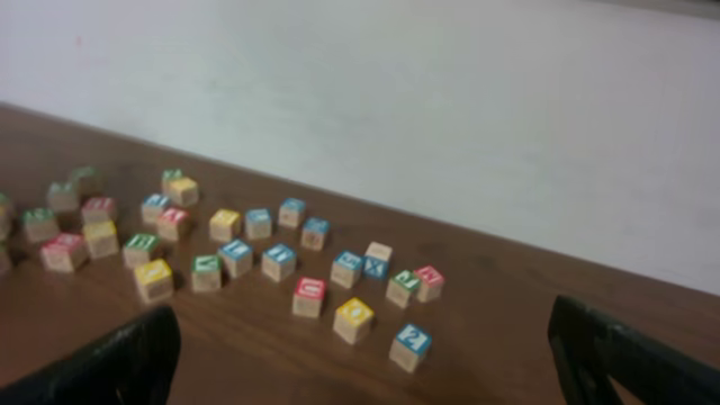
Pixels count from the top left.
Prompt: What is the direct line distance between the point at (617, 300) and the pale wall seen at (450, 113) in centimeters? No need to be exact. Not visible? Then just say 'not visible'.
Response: 37

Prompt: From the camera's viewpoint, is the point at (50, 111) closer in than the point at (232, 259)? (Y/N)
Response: N

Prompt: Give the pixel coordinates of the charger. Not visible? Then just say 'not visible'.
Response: not visible

